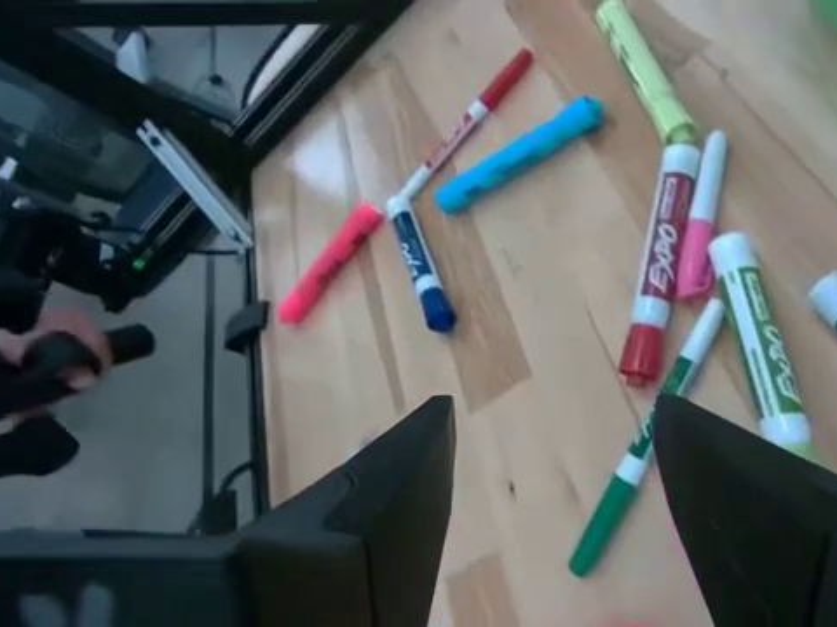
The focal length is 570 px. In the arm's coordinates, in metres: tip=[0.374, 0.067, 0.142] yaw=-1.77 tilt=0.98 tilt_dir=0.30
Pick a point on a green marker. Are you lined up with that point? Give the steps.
Green marker: pixel (640, 469)
Going straight down, the gripper lands at: (753, 504)
Gap right in the image ≈ -0.041 m
Gap up in the image ≈ 0.017 m
Image right, in the arm's axes = (cos(yaw), sin(yaw)) = (cos(-1.77), sin(-1.77)) = (-0.198, -0.980)
Image up, in the arm's axes = (-sin(yaw), cos(yaw)) = (0.980, -0.198)
Move = gap right × image right + gap up × image up = -0.041 × (-0.198, -0.980) + 0.017 × (0.980, -0.198) = (0.025, 0.037) m
New position = tip + move = (0.374, 0.067) + (0.025, 0.037) = (0.399, 0.104) m
Distance to move = √(0.025² + 0.037²) = 0.045 m
Lined up (within 0.02 m)? 0.045 ≥ 0.02, so no
